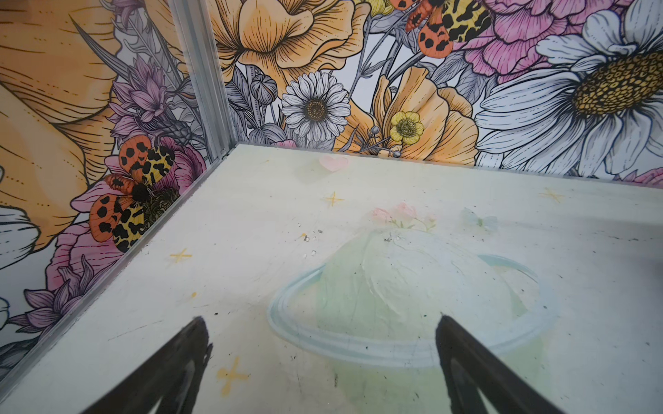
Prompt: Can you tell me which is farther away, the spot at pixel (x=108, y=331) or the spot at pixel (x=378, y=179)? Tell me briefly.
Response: The spot at pixel (x=378, y=179).

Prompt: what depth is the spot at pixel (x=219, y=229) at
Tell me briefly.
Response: About 28.7 centimetres from the camera.

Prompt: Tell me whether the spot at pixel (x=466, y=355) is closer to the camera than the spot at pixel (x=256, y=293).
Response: Yes.

